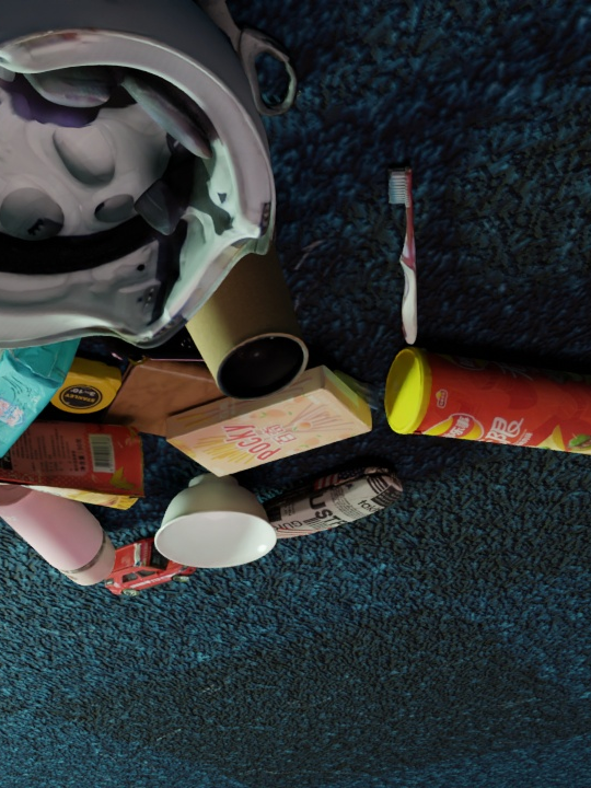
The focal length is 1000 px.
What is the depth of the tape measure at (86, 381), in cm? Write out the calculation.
Endpoints: (99, 361), (72, 414)
True size ≈ 4.9 cm
Apparent size = √((99 - 72)² + (414 - 361)²) = 59 px
Distance from the camera = focal length · true size / apparent size = 1000 · 4.9 / 59 = 83.1 cm
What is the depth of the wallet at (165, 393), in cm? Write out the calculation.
Endpoints: (114, 398), (223, 397)
True size ≈ 9.4 cm
Apparent size = √((223 - 114)² + (398 - 397)²) = 109 px
Distance from the camera = focal length · true size / apparent size = 1000 · 9.4 / 109 = 86.2 cm
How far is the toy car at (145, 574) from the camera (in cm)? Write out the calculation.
Endpoints: (109, 591), (195, 567)
True size ≈ 9.6 cm
Apparent size = √((195 - 109)² + (591 - 567)²) = 89 px
Distance from the camera = focal length · true size / apparent size = 1000 · 9.6 / 89 = 107.9 cm
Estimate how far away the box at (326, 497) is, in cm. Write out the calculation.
Endpoints: (269, 522), (399, 479)
True size ≈ 13.6 cm
Apparent size = √((399 - 269)² + (522 - 479)²) = 137 px
Distance from the camera = focal length · true size / apparent size = 1000 · 13.6 / 137 = 99.3 cm
